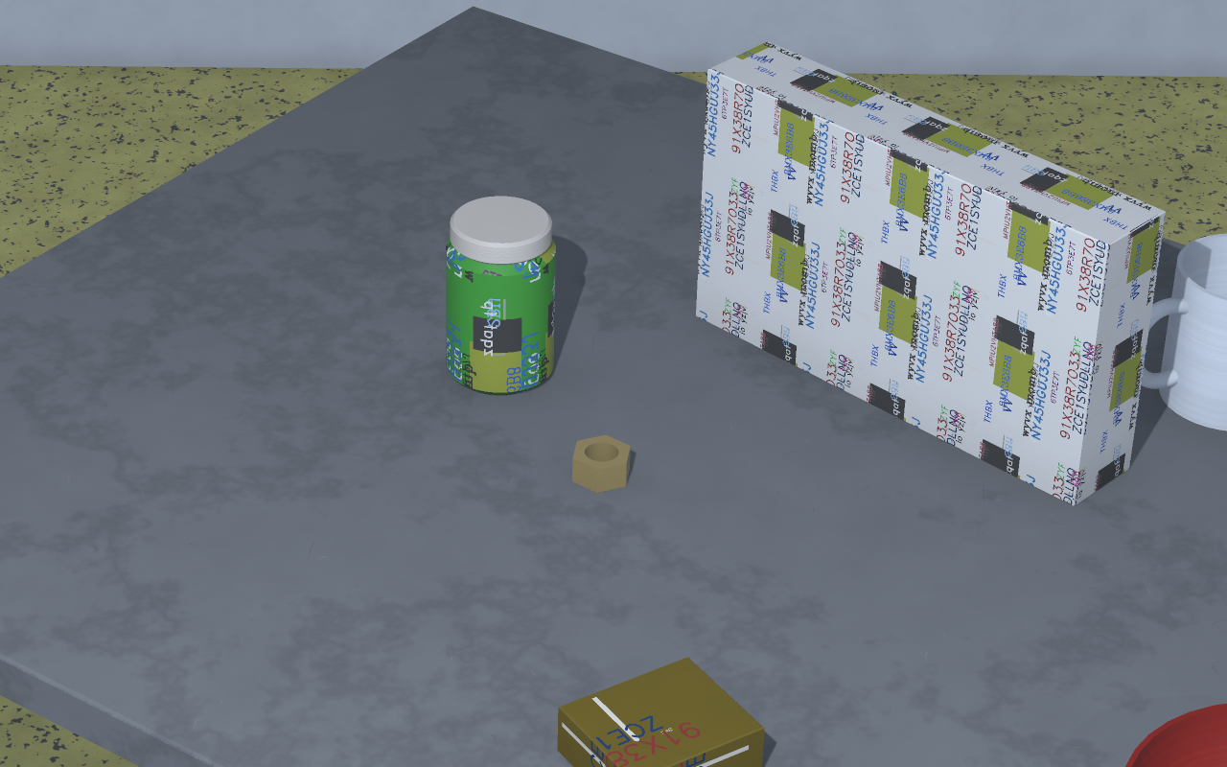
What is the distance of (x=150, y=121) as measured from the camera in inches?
147.62

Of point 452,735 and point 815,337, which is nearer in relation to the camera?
point 452,735

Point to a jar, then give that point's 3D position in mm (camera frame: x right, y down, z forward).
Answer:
(500, 295), at (-68, -53, 1845)

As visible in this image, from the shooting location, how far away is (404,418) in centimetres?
186.7

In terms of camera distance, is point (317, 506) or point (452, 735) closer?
point (452, 735)

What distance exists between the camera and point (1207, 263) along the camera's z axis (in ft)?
6.252

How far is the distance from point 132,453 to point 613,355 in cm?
31.2

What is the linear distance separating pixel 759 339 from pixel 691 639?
0.308m

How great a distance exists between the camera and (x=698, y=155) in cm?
215.9

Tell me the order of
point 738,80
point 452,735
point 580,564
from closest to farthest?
point 452,735 → point 580,564 → point 738,80

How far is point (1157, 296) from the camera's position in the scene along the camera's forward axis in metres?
2.012

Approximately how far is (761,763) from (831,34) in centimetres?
238.3

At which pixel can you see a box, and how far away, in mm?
[927, 268], 1814 mm

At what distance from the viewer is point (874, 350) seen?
1.872 metres

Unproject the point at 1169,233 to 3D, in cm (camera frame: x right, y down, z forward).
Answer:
(65.0, -17.6, 358.3)

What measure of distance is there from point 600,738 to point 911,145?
438mm

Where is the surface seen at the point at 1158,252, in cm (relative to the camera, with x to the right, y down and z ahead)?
(31.3, -7.5, 175.8)

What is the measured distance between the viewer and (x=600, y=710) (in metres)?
1.586

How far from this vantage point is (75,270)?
200.3cm
